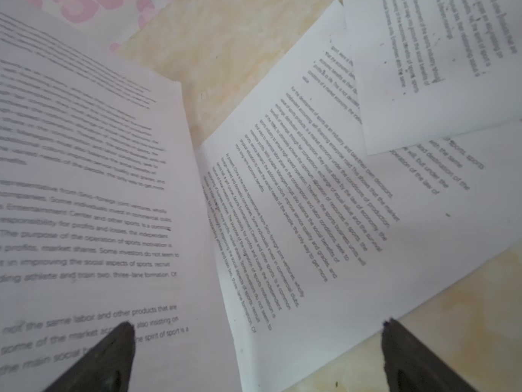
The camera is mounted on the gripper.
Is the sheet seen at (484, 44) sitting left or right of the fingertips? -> Right, as far as I can tell.
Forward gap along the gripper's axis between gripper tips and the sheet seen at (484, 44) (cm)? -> Around 12 cm forward.
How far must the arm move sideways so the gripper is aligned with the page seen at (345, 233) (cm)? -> 6 cm right or so.
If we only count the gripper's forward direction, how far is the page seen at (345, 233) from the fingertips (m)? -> Estimated 0.08 m.
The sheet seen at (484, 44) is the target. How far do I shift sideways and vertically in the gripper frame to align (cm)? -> Shift 15 cm right and 9 cm up.
